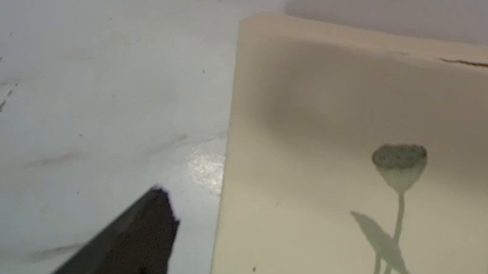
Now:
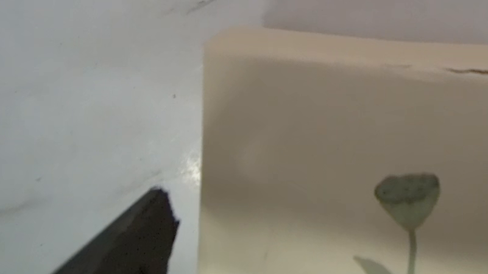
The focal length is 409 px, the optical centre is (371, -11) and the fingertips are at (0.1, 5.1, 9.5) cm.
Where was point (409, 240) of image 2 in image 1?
[398, 201]
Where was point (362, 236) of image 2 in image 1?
[358, 194]
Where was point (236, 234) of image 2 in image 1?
[253, 186]
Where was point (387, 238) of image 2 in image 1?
[380, 198]
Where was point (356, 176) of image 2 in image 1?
[357, 142]
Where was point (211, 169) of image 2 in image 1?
[234, 132]
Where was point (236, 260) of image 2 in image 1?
[252, 206]
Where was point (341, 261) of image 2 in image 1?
[340, 214]
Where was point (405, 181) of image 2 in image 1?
[398, 150]
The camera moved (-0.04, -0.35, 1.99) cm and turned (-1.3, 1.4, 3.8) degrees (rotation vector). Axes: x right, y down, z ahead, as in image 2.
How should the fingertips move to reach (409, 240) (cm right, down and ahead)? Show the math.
Same point in image 1: (398, 201)
Lens distortion: small
Corrected for the turn = (398, 201) rotated by (1.3, -1.4, -3.8) degrees = (401, 187)
Parallax in y = 187 − 240 = -53 px
Pixels from centre = 187 − (-11) = 198 px
Depth = (focal length × move down − pixels from centre × move ahead) ÷ parallax = (409 × (-0.35) − 198 × 1.99) ÷ (-53) = (-143.15 − 394.02) ÷ (-53) = -537.17 ÷ (-53) = 10.1 cm
Right of the camera ≈ 0.9 cm
Down from the camera ≈ 5.8 cm
Offset = (right, down, depth) − fingertips = (0.9, 5.8, 10.1) − (0.1, 5.1, 9.5) = (0.8, 0.7, 0.6) cm
Between the fingers? yes
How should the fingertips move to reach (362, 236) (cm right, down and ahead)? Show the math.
Same point in image 1: (358, 194)
Lens distortion: small
Corrected for the turn = (358, 194) rotated by (1.3, -1.4, -3.8) degrees = (361, 183)
Parallax in y = 183 − 236 = -53 px
Pixels from centre = 183 − (-11) = 194 px
Depth = (focal length × move down − pixels from centre × move ahead) ÷ parallax = (409 × (-0.35) − 194 × 1.99) ÷ (-53) = (-143.15 − 386.06) ÷ (-53) = -529.21 ÷ (-53) = 10.0 cm
Right of the camera ≈ -0.2 cm
Down from the camera ≈ 5.6 cm
Offset = (right, down, depth) − fingertips = (-0.2, 5.6, 10.0) − (0.1, 5.1, 9.5) = (-0.3, 0.5, 0.5) cm
Between the fingers? yes
